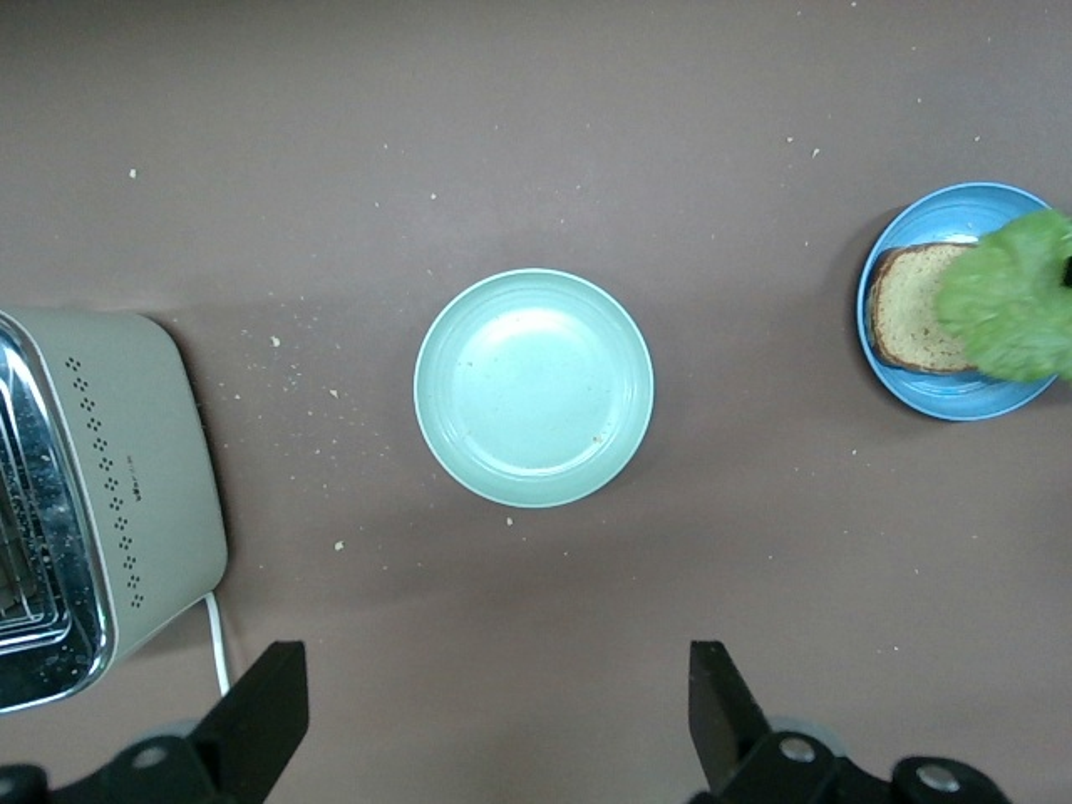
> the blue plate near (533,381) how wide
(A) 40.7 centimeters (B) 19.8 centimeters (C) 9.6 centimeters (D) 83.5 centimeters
B
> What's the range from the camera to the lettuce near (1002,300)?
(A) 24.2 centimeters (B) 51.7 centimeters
B
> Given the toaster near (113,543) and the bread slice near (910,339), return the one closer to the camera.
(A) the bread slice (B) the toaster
B
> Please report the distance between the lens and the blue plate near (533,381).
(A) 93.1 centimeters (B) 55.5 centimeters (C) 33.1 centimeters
B
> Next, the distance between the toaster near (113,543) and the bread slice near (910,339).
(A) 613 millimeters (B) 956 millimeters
A
